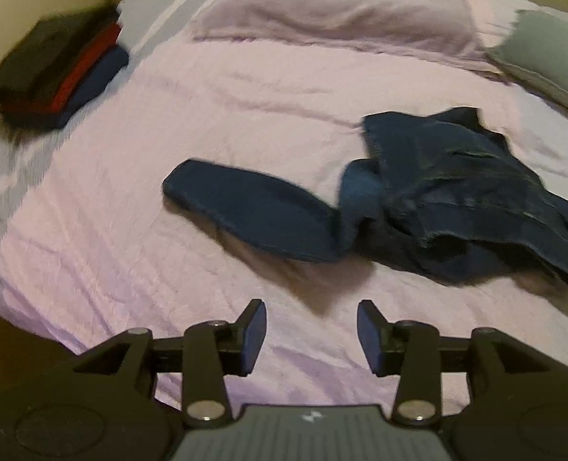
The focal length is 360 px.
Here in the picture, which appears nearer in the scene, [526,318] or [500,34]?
[526,318]

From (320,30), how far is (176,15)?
369 millimetres

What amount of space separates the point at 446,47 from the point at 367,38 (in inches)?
7.12

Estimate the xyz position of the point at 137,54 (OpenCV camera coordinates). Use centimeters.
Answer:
(-34.1, -39.6, 70.4)

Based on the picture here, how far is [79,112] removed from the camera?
2.012 ft

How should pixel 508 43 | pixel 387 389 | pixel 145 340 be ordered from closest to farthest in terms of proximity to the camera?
pixel 145 340, pixel 387 389, pixel 508 43

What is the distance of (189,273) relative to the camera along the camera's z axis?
40.8 centimetres

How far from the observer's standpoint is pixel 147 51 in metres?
0.714

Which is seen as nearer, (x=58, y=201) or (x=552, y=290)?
(x=552, y=290)

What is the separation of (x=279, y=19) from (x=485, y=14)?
0.474m

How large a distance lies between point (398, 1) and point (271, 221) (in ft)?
1.940

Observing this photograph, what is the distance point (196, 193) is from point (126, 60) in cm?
47.9

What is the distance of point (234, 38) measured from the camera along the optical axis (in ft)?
2.418

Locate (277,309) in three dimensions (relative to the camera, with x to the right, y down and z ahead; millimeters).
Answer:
(-7, 84, 376)

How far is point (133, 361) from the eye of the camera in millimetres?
79

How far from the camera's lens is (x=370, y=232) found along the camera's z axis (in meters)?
0.402

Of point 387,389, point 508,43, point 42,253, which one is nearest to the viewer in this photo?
point 387,389

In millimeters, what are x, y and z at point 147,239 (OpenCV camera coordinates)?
(-174, 11, 439)

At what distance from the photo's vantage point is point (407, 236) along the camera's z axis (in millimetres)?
392

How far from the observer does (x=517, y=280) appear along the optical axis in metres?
0.366

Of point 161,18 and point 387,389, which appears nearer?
point 387,389

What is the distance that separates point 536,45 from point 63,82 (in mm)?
963

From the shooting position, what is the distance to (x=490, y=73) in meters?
0.667
